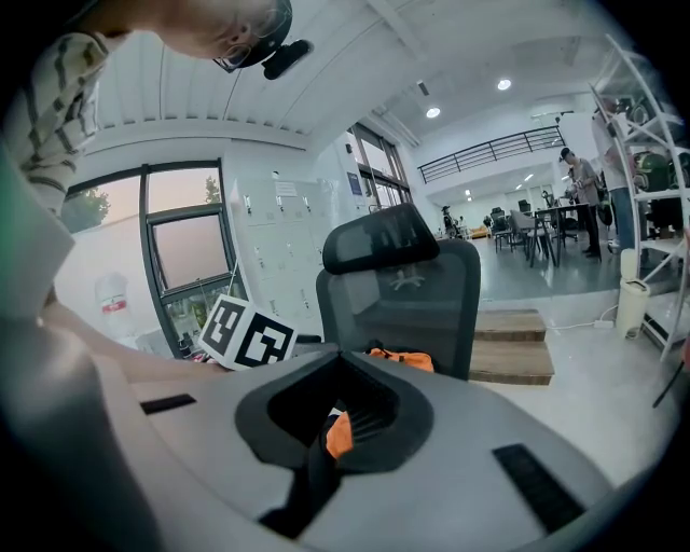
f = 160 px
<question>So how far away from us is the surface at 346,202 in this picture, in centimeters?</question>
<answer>255.1 cm</answer>
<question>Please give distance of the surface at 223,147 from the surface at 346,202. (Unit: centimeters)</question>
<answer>189.6 cm</answer>
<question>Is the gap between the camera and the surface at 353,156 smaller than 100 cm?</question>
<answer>No</answer>
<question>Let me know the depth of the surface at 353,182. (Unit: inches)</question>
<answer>106.7 in</answer>
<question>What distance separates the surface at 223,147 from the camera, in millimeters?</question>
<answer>1350 mm</answer>
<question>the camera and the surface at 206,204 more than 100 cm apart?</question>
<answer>Yes</answer>
